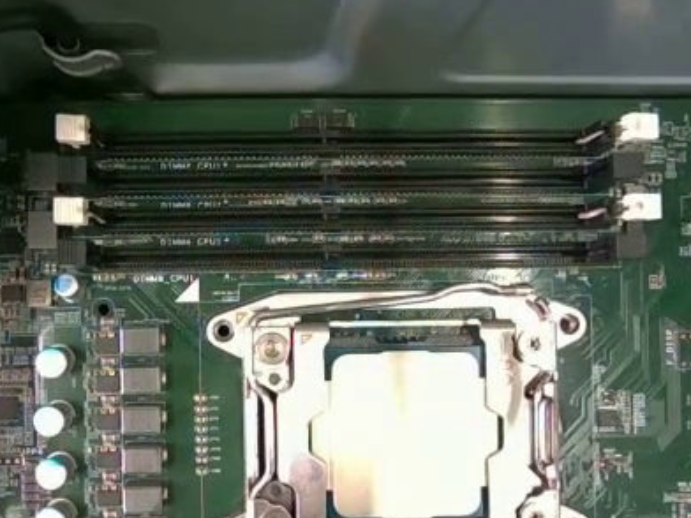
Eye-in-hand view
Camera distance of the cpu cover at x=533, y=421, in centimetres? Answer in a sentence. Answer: The camera is separated from the cpu cover at x=533, y=421 by 18.7 centimetres.
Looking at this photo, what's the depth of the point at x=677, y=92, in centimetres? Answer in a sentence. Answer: The point at x=677, y=92 has a depth from the camera of 20.9 centimetres.
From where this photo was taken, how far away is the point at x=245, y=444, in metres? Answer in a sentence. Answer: Seen from the camera, the point at x=245, y=444 lies at a depth of 0.178 metres.
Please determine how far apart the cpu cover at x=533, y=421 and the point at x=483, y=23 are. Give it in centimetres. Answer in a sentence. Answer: A straight line from the cpu cover at x=533, y=421 to the point at x=483, y=23 would be 10.0 centimetres long.
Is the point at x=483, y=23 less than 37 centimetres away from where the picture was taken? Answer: Yep
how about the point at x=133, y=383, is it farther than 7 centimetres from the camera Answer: Yep
